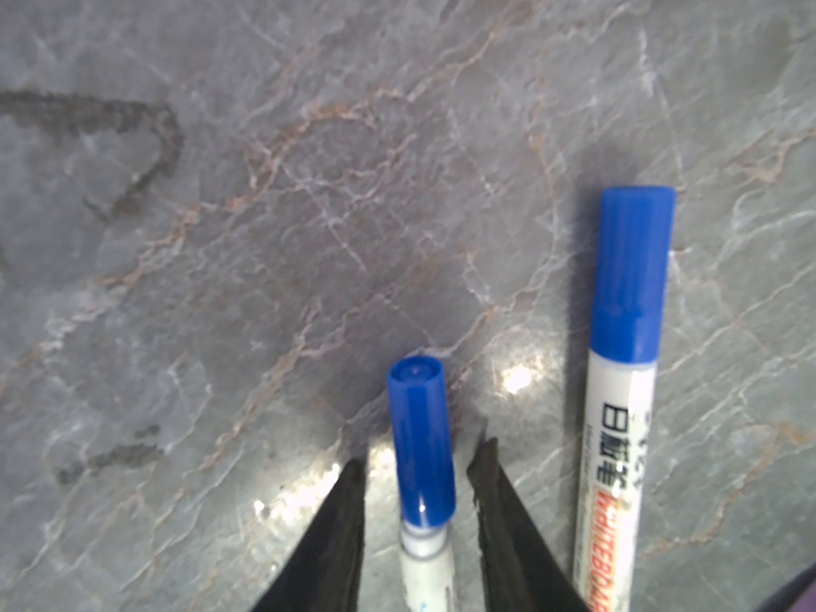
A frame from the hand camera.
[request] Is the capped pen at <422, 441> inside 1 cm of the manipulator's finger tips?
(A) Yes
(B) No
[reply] B
